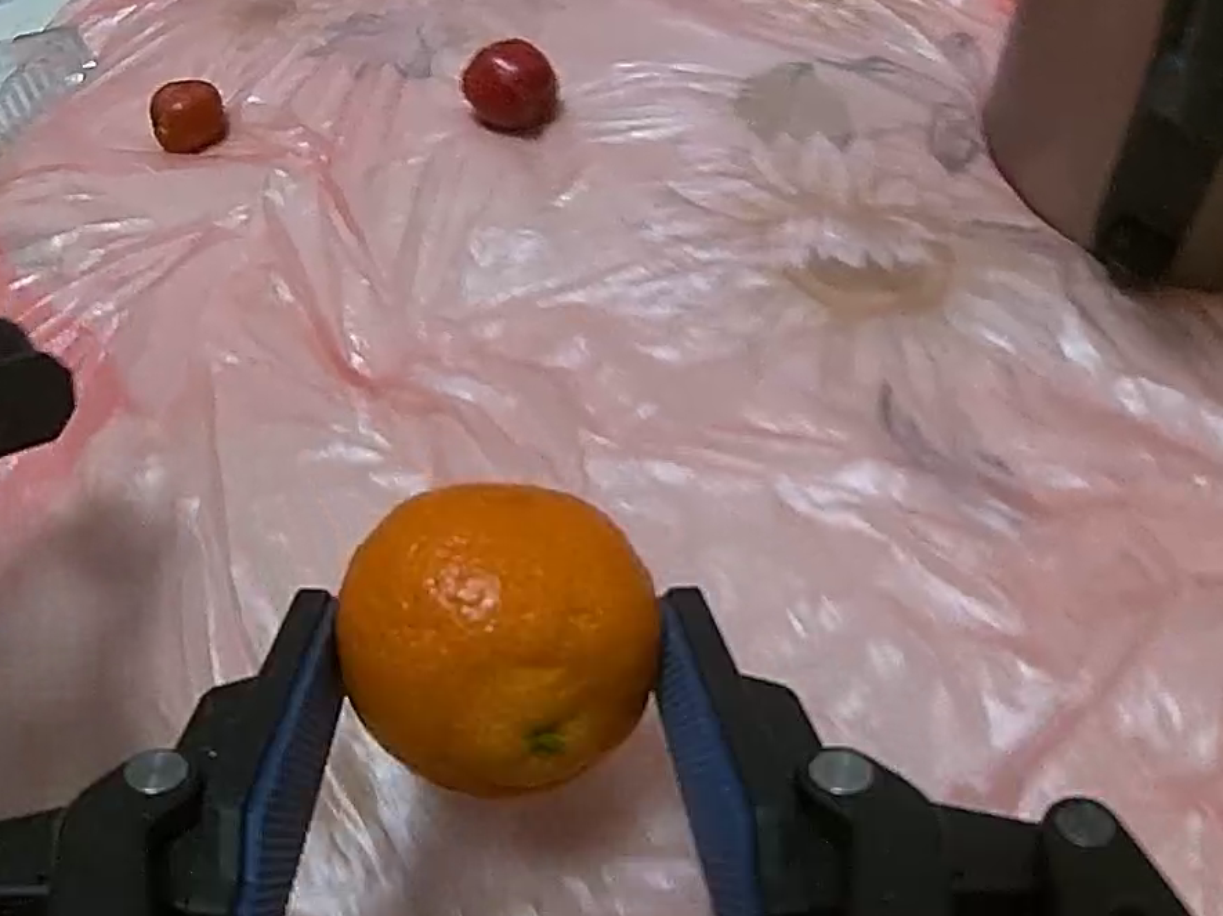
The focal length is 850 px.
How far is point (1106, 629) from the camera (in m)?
0.142
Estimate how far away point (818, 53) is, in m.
0.315
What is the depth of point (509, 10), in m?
0.365
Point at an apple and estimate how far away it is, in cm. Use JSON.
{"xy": [509, 82], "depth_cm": 29.5}
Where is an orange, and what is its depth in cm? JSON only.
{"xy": [494, 611], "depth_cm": 9.8}
